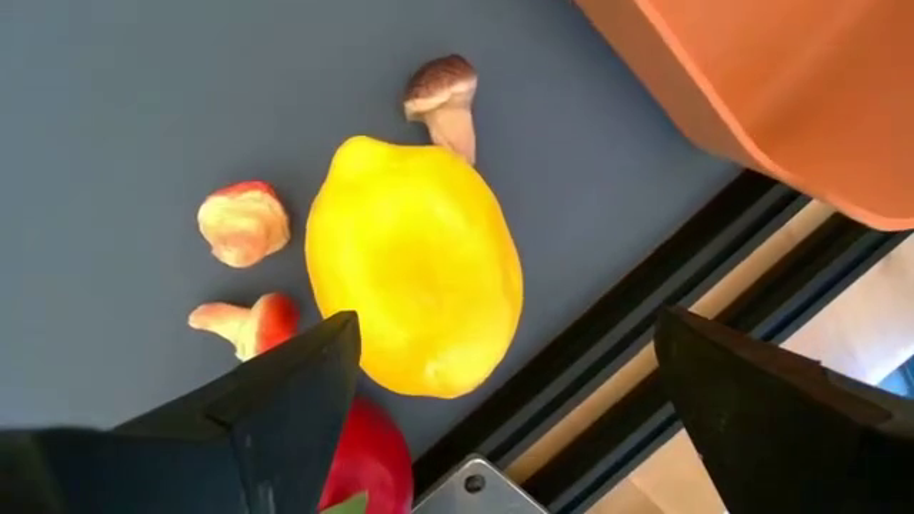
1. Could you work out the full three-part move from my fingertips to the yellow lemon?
Along the gripper's own axes, the yellow lemon is offset from the fingertips by 2.2cm left, 0.8cm up and 2.5cm forward.
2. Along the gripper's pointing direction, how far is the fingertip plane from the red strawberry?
Moving straight along its axis, the tool tip reaches the level of the red strawberry after 2.3cm.
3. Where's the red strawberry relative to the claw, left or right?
To grasp the red strawberry, the jaws have to slide left.
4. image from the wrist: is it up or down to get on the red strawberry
In the camera picture, the vertical way to aim at the red strawberry is down.
